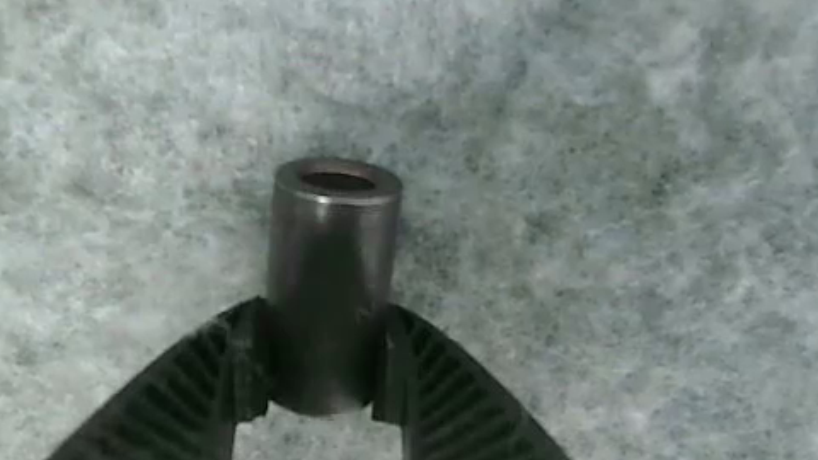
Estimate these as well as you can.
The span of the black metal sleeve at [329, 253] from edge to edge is 1.8 cm.
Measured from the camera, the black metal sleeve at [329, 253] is 10.7 cm away.
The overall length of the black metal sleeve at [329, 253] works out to 3.9 cm.
